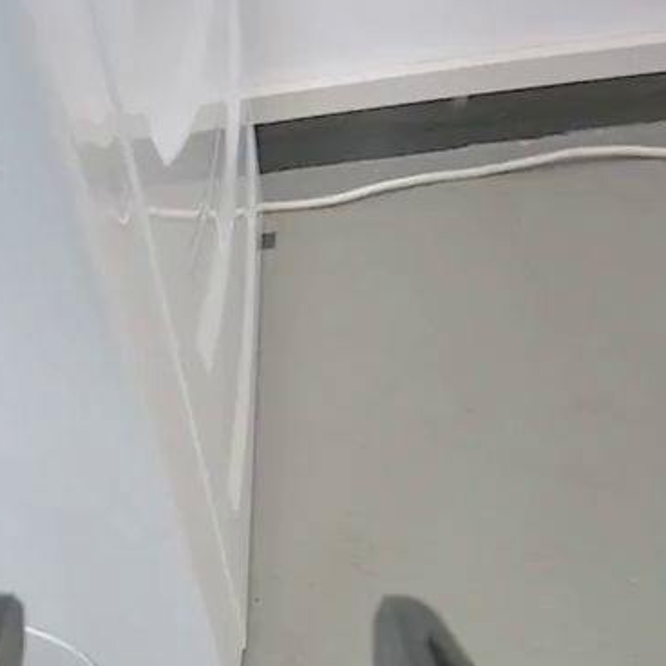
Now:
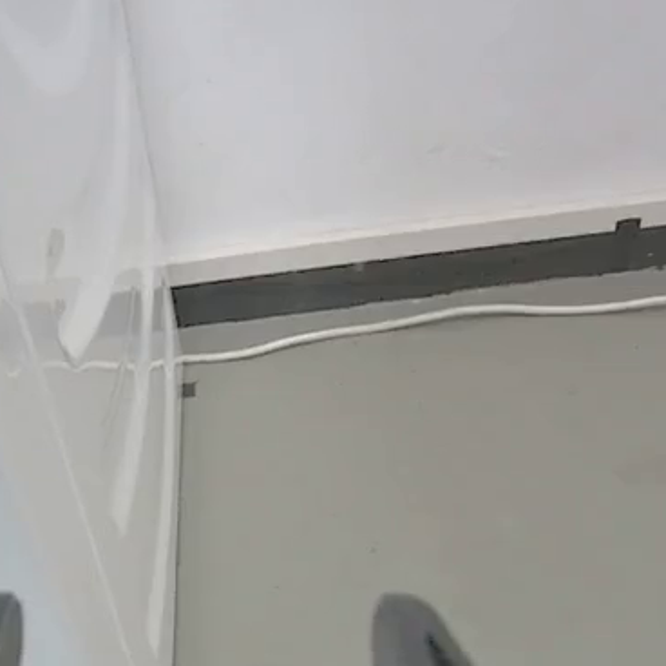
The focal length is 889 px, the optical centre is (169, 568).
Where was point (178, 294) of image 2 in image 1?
[261, 132]
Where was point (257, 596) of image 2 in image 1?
[340, 459]
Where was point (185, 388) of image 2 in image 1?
[265, 238]
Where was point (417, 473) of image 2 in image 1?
[519, 330]
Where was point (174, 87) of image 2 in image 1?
out of view
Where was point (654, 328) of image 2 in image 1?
out of view
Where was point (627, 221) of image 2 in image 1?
out of view
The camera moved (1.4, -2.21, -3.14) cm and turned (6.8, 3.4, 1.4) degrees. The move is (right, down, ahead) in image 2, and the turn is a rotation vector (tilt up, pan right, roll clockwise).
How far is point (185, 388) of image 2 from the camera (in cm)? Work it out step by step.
In image 1: (265, 238)
Lens distortion: small
Corrected for the turn = (265, 238) rotated by (-6.8, -3.4, -1.4) degrees = (203, 353)
Disparity in y = 353 - 388 = -35 px
Pixels from centre = 353 - 568 = -215 px
Depth = (focal length * move down - pixels from centre * move ahead) / disparity = (889 * (-2.21) - (-215) * (-3.14)) / (-35) = (-1964.69 - 675.1) / (-35) = -2639.79 / (-35) = 75.4 cm
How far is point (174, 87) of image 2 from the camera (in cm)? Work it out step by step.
In image 1: out of view, so can't triangulate
Depth by eye ≈ 67.5 cm
